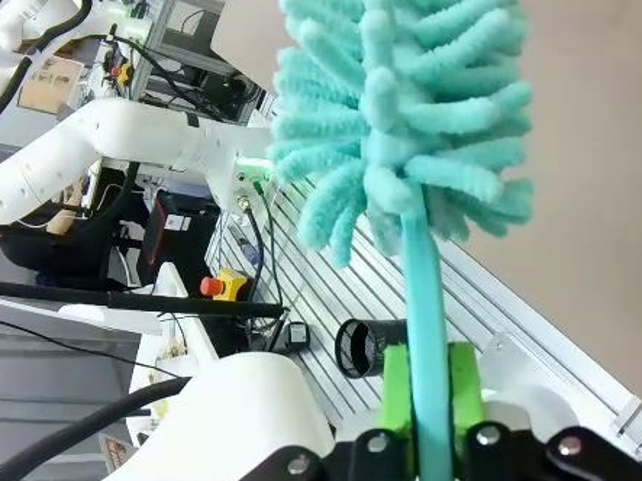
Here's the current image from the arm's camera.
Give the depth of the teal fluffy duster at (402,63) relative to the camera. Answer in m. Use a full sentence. The z-distance from the camera to the teal fluffy duster at (402,63) is 0.12 m.
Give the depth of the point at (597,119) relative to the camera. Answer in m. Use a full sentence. The z-distance from the camera to the point at (597,119) is 0.40 m.
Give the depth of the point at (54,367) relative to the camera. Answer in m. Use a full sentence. The z-distance from the camera to the point at (54,367) is 3.74 m.
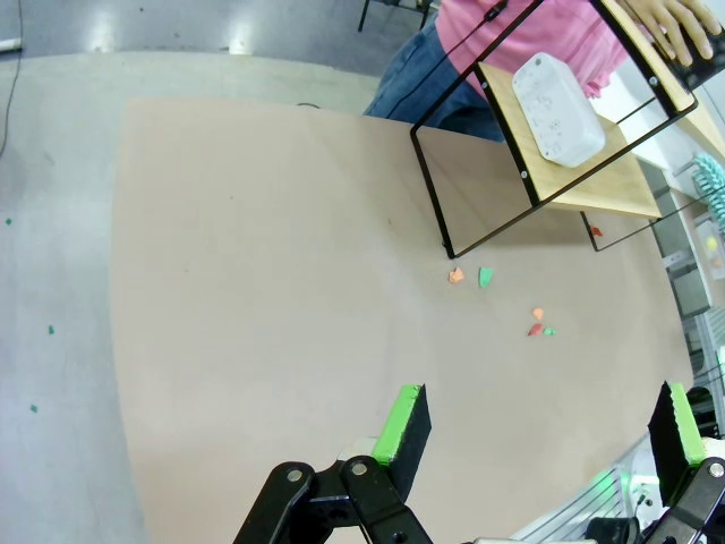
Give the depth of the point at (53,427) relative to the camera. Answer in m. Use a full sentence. The z-distance from the camera to the point at (53,427) is 0.75 m.
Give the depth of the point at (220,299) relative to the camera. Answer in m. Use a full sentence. The z-distance from the camera to the point at (220,299) is 0.40 m.
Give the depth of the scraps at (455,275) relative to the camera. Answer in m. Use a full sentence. The z-distance from the camera to the scraps at (455,275) is 0.55 m.
